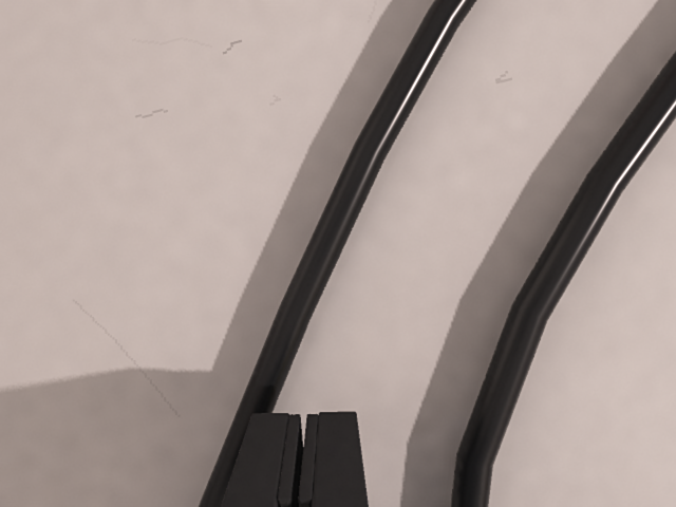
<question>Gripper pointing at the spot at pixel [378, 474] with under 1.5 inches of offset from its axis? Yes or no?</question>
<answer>Yes</answer>
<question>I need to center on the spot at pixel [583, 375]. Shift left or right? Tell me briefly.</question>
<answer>Right, no doubt.</answer>
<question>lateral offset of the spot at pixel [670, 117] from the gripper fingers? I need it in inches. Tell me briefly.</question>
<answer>Something like 2.5 inches right.</answer>
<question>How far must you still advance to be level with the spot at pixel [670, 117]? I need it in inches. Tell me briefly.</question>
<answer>About 1.0 inches.</answer>
